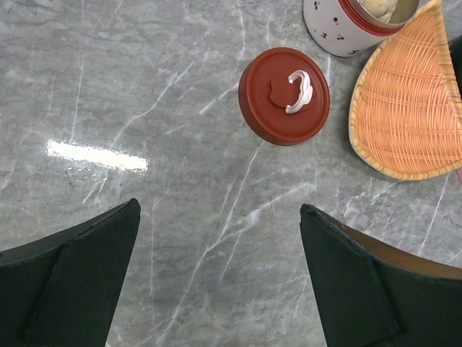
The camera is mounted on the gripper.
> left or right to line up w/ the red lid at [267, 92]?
Right.
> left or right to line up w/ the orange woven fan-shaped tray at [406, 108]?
Right.
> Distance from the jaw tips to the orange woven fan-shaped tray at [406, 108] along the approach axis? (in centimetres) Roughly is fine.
About 25 cm.
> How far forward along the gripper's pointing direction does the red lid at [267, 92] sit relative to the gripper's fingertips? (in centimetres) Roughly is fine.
About 20 cm.
